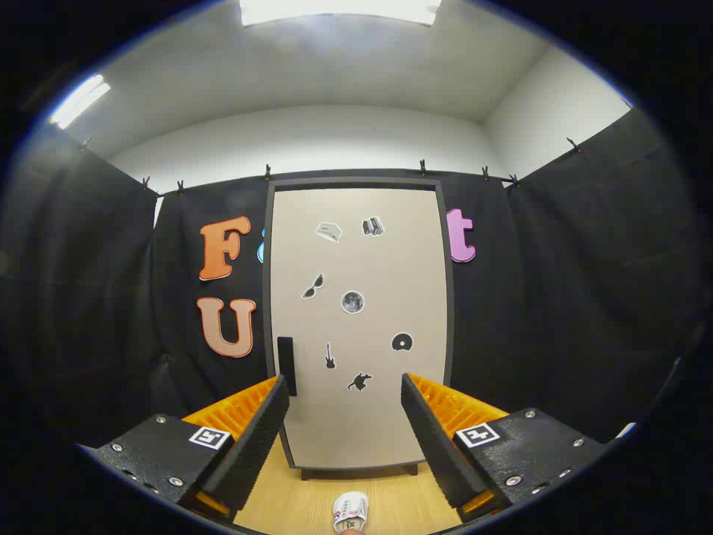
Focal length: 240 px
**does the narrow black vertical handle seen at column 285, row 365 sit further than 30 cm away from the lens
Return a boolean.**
true

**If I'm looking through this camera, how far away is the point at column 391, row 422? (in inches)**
16.2 in

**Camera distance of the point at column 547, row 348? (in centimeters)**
82.1 cm

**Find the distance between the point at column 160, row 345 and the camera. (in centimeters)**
81.0 cm

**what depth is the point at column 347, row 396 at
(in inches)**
16.5 in

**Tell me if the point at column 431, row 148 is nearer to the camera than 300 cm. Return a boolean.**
true

